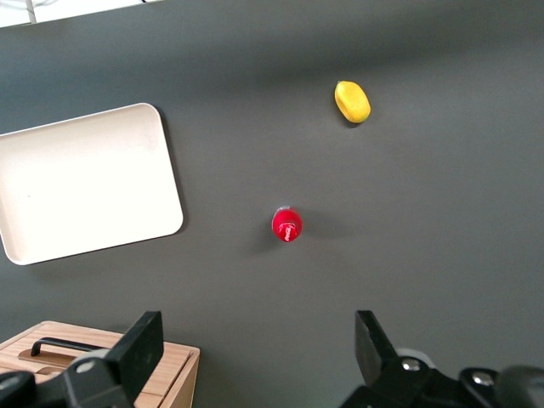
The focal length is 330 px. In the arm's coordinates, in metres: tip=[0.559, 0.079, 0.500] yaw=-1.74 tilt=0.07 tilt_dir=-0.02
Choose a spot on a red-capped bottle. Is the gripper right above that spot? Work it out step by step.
Red-capped bottle: at (286, 221)
Spot straight below the gripper: (273, 224)
Error right in the picture ≈ 0.019 m
Error up in the picture ≈ 0.007 m
Picture right, in the arm's axes = (cos(yaw), sin(yaw)) = (cos(-1.74), sin(-1.74)) = (-0.168, -0.986)
Picture up, in the arm's axes = (-sin(yaw), cos(yaw)) = (0.986, -0.168)
Move = error right * picture right + error up * picture up = 0.019 * (-0.168, -0.986) + 0.007 * (0.986, -0.168) = (0.004, -0.020) m
Goal = tip + move = (0.559, 0.079) + (0.004, -0.020) = (0.563, 0.059) m
Distance to move = sqrt(0.004^2 + (-0.020)^2) = 0.02040 m
Lined up (within 0.02 m)? 0.02040 >= 0.02, so no
